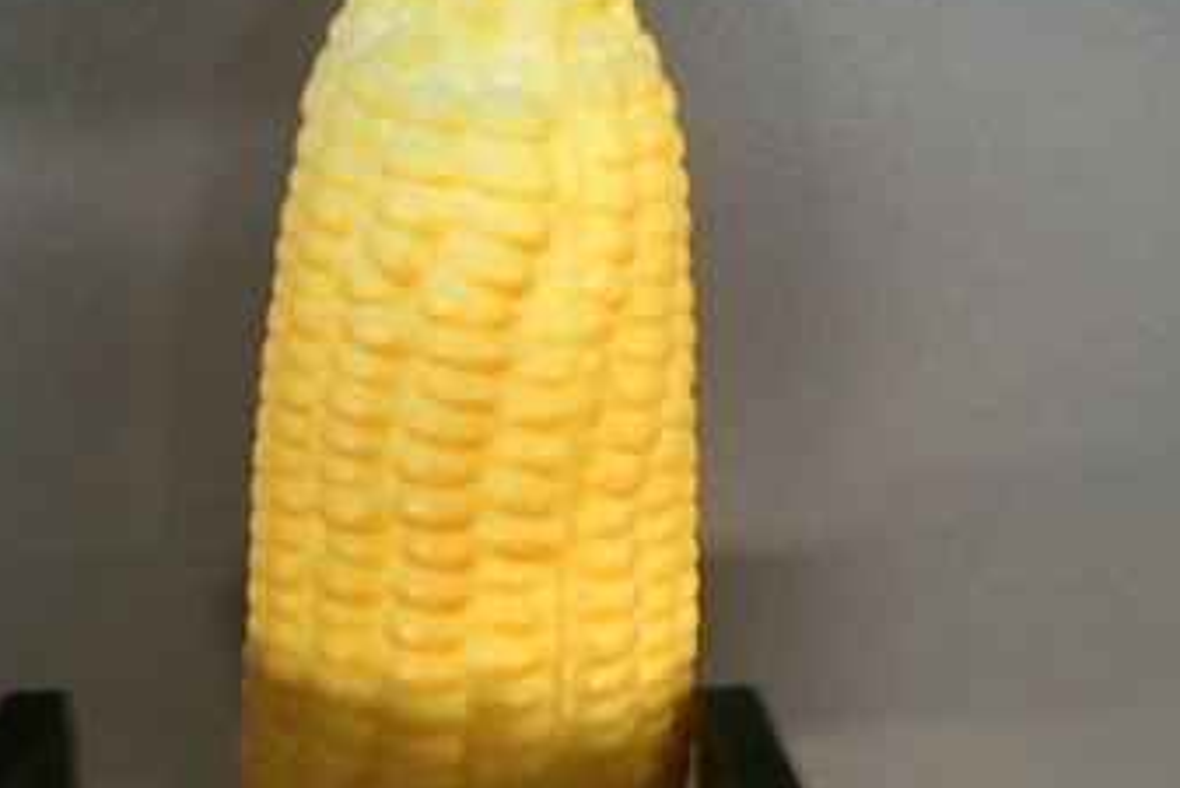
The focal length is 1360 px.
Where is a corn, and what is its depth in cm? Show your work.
Pixel: (477, 457)
Opposite edges: (264, 385), (691, 385)
Span in pixels = 691 - 264 = 427 px
Physical span ≈ 4.1 cm
Distance from the camera = focal length * physical span / span in pixels = 1360 * 4.1 / 427 = 13.1 cm
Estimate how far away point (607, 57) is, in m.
0.121
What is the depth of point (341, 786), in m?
0.130
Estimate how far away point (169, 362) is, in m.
0.158
